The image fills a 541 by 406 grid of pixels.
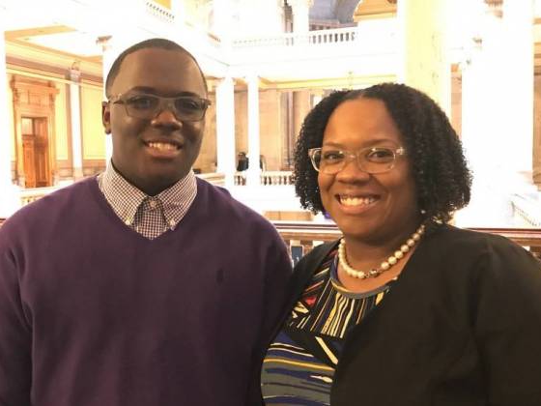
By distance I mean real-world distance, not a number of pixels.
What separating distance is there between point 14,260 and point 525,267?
113cm

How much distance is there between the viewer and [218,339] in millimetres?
1452

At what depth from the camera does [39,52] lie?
16.8 meters

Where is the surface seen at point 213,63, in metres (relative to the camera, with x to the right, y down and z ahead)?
(-1.80, -4.44, 19.27)

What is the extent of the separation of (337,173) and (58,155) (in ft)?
59.5

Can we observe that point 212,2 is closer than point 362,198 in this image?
No

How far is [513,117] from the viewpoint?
10.6m

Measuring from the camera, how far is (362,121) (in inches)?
58.1

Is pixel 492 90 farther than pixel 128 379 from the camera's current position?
Yes

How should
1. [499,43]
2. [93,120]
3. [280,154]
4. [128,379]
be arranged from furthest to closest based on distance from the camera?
[280,154]
[93,120]
[499,43]
[128,379]

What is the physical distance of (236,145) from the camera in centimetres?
2616

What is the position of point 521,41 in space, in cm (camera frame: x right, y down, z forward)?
(406, -263, 1012)

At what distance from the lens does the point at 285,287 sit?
5.45 feet

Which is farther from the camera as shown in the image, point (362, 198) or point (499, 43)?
point (499, 43)

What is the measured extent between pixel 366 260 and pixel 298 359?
30cm

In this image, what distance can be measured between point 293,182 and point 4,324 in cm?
88

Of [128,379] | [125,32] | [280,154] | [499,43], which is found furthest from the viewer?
[280,154]

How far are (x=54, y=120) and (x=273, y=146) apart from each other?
982 centimetres

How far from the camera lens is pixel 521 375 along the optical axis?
1.22 metres

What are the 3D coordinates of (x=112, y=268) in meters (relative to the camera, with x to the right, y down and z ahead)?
(-0.37, 0.15, 1.40)

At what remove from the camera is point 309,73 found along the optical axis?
22.1 metres

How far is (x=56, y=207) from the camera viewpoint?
4.83ft

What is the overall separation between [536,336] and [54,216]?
1091 mm
